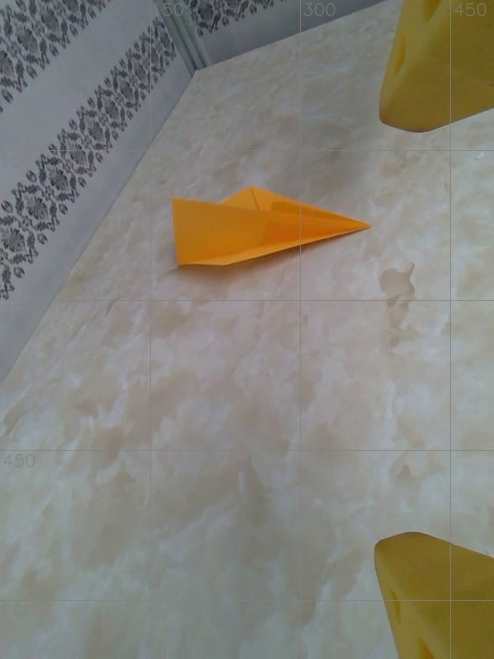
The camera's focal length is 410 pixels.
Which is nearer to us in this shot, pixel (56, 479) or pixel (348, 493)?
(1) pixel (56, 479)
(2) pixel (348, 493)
(2) pixel (348, 493)
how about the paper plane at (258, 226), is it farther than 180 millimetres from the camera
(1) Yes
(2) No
(1) Yes
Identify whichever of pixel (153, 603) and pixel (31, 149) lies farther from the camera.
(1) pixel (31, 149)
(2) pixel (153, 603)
(1) pixel (31, 149)
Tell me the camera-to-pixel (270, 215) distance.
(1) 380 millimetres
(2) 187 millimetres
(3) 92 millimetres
(1) 380 millimetres
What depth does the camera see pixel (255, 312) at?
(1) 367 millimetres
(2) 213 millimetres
(1) 367 millimetres
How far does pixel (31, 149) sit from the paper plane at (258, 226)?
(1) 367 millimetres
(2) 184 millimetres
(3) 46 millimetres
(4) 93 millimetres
(1) 367 millimetres
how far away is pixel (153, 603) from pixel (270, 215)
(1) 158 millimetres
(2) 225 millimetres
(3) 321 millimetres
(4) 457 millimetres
(3) 321 millimetres
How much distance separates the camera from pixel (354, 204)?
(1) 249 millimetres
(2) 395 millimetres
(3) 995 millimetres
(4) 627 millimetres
(2) 395 millimetres
